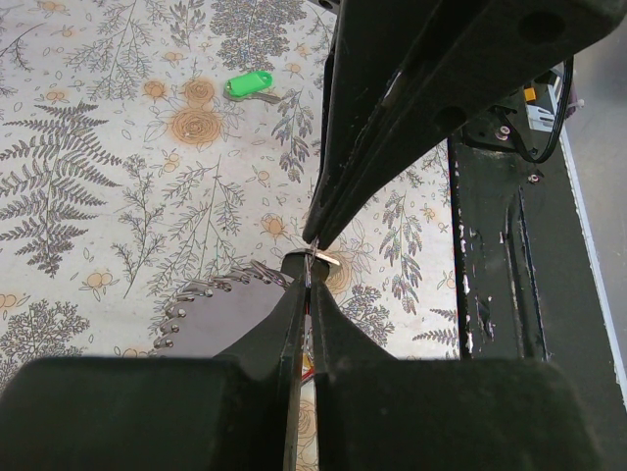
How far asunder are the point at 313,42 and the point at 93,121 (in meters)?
0.230

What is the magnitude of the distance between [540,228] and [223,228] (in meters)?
0.275

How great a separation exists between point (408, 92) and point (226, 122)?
27.0cm

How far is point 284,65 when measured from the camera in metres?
0.379

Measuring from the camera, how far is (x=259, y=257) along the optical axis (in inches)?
11.40

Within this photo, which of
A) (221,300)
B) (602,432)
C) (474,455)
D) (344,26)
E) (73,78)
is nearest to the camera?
(474,455)

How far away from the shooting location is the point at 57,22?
358mm

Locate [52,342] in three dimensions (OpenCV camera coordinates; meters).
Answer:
(-0.170, 0.066, 0.243)

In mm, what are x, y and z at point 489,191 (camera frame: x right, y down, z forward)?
(159, -45, 348)

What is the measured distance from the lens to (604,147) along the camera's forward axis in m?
0.396

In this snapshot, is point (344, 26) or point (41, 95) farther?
point (41, 95)

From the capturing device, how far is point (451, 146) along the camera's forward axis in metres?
0.367

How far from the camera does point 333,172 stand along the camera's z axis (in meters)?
0.126

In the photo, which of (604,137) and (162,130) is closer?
(162,130)

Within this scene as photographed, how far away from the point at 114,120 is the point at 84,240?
11.3 cm

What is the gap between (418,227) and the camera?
0.322 meters

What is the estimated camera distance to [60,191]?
287mm

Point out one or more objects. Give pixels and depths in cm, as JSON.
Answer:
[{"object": "green key", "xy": [250, 86], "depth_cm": 35.4}]
